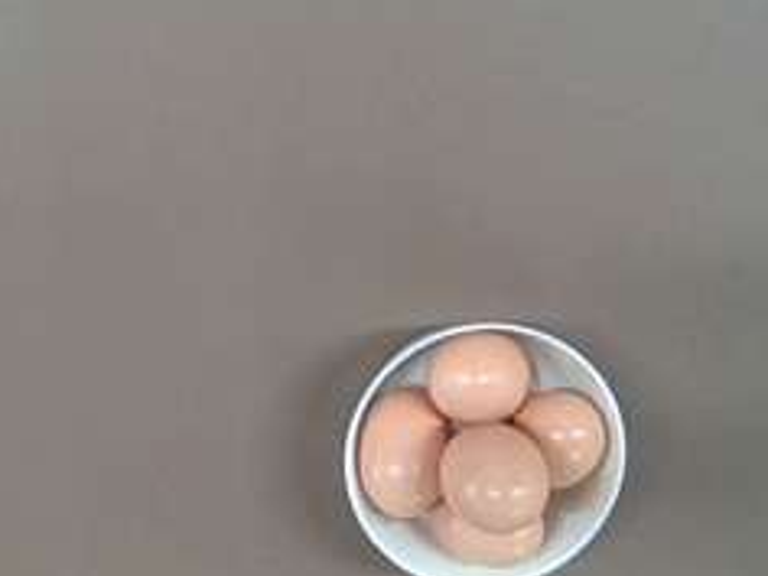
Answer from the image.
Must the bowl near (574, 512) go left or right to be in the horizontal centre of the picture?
left
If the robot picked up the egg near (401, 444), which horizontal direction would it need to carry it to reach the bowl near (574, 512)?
right
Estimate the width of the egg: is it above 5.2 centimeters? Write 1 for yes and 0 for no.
0
